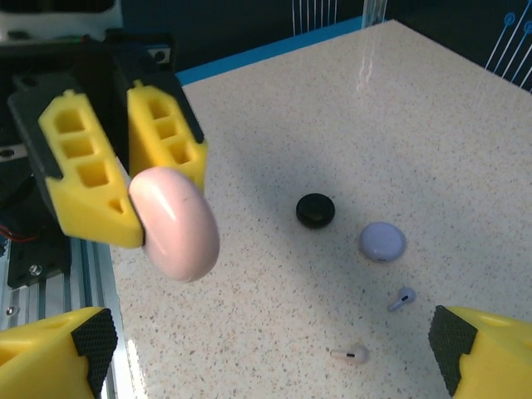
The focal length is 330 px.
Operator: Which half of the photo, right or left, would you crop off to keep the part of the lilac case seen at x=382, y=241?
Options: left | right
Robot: left
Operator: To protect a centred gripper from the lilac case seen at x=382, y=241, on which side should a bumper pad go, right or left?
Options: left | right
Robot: right
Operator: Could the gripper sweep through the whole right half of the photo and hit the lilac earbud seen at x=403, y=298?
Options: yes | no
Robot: yes
